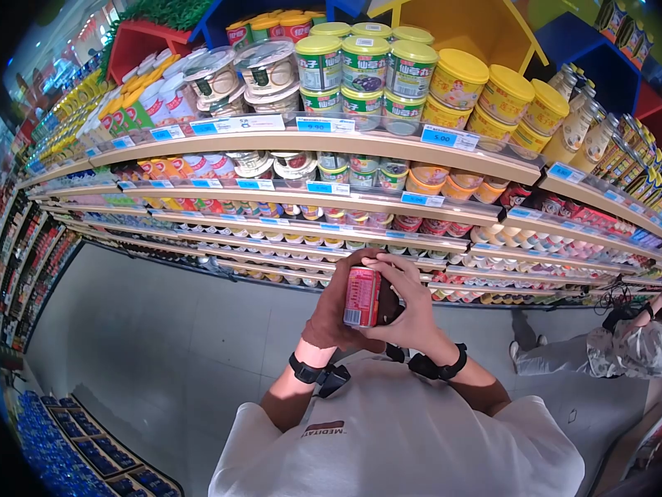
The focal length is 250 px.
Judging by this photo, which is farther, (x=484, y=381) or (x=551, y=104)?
(x=484, y=381)

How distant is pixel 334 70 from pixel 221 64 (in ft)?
0.60

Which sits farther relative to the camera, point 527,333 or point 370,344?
point 527,333

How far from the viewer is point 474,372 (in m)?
0.36

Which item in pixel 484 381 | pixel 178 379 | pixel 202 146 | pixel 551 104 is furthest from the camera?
pixel 178 379

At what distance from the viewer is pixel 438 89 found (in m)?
0.29

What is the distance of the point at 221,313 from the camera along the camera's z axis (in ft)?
5.35

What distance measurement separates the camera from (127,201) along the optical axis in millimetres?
784

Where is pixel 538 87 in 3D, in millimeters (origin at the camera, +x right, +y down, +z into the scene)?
(320, -257, 236)

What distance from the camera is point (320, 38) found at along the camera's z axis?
265 millimetres

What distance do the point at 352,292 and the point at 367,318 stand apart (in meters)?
0.04

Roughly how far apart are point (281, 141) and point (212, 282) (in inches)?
61.77

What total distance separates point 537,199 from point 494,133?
0.31 metres

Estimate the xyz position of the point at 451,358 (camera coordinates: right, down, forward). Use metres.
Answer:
(0.197, 0.185, 0.360)

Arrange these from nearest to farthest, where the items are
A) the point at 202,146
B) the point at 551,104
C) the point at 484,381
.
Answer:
the point at 551,104, the point at 484,381, the point at 202,146

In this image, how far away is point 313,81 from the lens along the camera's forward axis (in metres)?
0.31

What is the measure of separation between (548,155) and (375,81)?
1.146ft

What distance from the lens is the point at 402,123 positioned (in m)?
0.35

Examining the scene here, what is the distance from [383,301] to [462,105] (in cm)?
32.1

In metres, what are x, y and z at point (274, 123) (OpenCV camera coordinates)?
(-0.097, -0.206, 0.381)

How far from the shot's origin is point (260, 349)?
1.51m

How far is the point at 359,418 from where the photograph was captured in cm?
27.1

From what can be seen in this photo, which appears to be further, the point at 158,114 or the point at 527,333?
the point at 527,333
